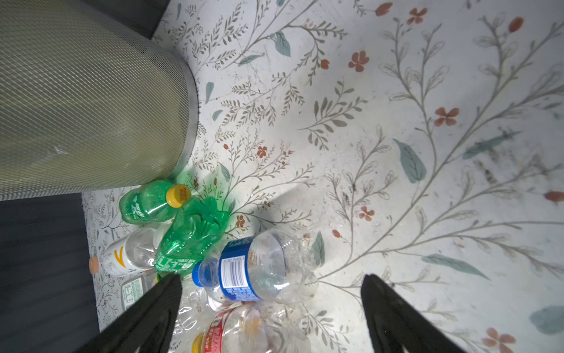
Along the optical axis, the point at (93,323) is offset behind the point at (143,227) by thirty-two centimetres.
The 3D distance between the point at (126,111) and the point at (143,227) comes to eighteen centimetres.
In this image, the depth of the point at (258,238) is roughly nineteen centimetres.
